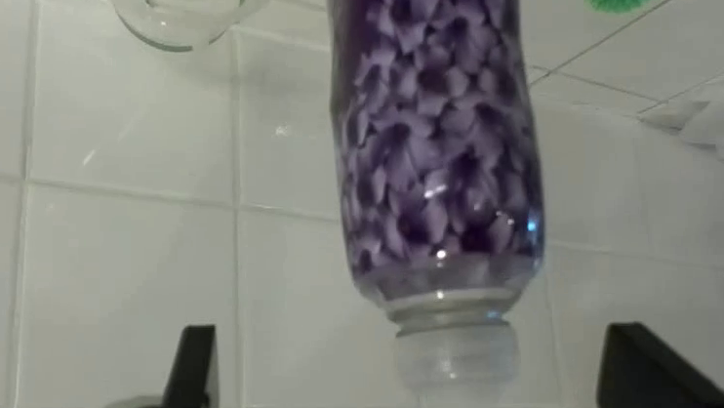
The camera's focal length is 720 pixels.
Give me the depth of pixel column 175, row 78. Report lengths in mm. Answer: 387
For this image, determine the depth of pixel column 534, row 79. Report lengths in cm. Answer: 51.2
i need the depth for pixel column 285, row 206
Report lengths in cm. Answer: 40.0
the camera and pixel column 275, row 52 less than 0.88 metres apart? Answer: yes
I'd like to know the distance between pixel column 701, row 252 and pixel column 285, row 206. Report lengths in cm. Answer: 35.4
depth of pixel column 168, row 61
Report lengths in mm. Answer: 388
